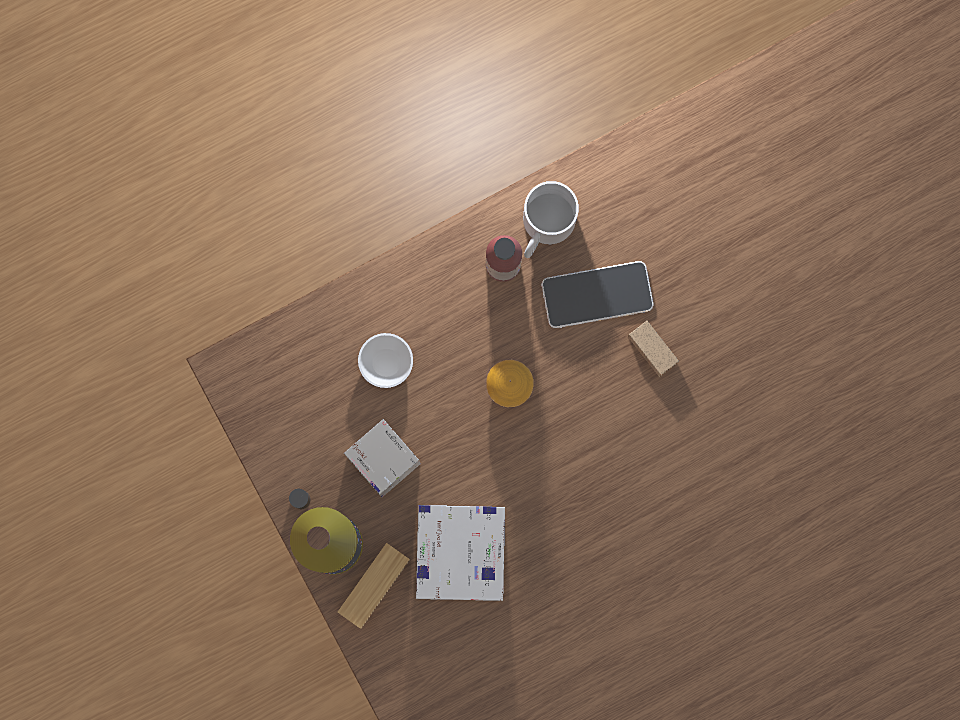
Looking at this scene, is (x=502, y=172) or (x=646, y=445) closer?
(x=646, y=445)

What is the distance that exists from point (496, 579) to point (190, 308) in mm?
990

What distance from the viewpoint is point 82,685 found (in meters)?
3.796

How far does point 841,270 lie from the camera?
327.1 cm

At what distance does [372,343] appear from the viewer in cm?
323.8

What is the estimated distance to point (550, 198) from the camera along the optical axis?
3278 mm

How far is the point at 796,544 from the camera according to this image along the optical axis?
3226 millimetres

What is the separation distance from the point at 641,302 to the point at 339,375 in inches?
18.10

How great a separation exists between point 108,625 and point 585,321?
3.612ft

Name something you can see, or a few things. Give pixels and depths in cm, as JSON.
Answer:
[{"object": "box", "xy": [382, 458], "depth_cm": 315.4}]

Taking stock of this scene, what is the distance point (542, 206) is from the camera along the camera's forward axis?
3.277 metres

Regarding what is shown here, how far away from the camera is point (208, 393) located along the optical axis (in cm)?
324.8

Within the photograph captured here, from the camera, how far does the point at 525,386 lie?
319.3 cm

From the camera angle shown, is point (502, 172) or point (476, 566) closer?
point (476, 566)

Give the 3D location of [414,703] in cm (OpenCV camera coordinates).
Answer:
(-9.5, 49.9, 319.8)

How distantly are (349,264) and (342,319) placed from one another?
2.061 feet

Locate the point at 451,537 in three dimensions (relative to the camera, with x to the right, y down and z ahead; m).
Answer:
(-0.041, 0.254, 3.146)
